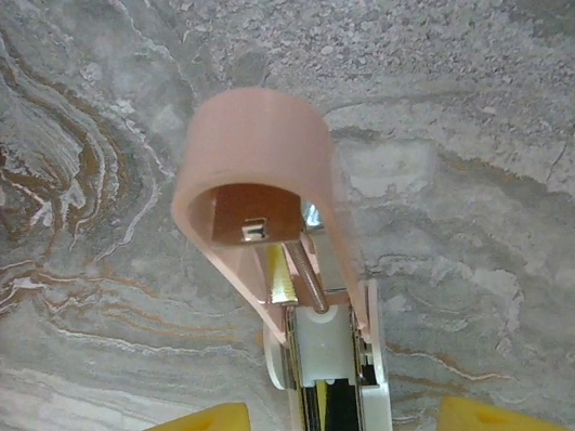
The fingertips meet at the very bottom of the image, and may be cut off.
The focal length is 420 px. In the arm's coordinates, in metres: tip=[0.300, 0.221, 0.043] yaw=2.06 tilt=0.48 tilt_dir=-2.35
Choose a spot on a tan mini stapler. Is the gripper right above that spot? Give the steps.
Tan mini stapler: pixel (262, 194)
Where the gripper would land: (349, 408)
Offset right in the picture ≈ -0.005 m
Offset up in the picture ≈ 0.044 m
Picture right, in the arm's axes = (cos(yaw), sin(yaw)) = (cos(2.06), sin(2.06)) = (-0.470, 0.883)
Picture up, in the arm's axes = (-sin(yaw), cos(yaw)) = (-0.883, -0.470)
Move = offset right × picture right + offset up × picture up = -0.005 × (-0.470, 0.883) + 0.044 × (-0.883, -0.470) = (-0.037, -0.025) m
New position = tip + move = (0.300, 0.221) + (-0.037, -0.025) = (0.263, 0.196) m
Distance to move = √((-0.037)² + (-0.025)²) = 0.045 m
Lined up (within 0.02 m)? 0.045 ≥ 0.02, so no
